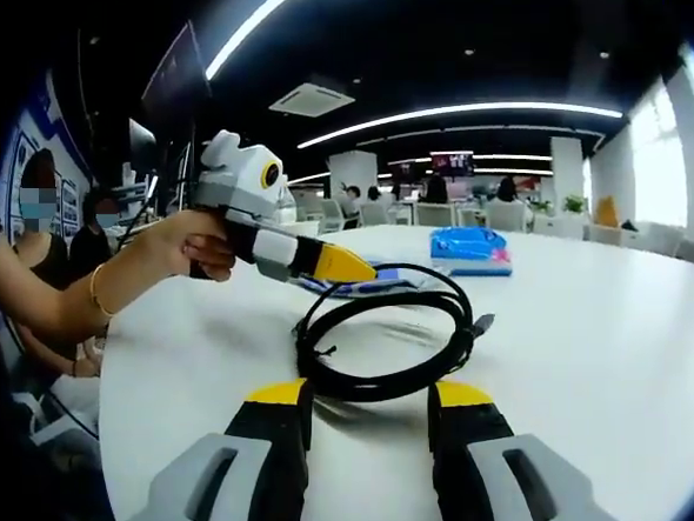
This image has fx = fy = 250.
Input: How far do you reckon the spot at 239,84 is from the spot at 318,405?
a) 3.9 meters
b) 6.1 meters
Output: a) 3.9 meters
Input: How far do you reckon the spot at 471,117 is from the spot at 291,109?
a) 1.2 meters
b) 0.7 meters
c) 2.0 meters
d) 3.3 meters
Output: d) 3.3 meters
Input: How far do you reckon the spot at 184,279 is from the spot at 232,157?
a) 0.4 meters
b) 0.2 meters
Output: a) 0.4 meters
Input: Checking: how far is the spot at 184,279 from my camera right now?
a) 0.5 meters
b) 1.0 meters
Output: a) 0.5 meters
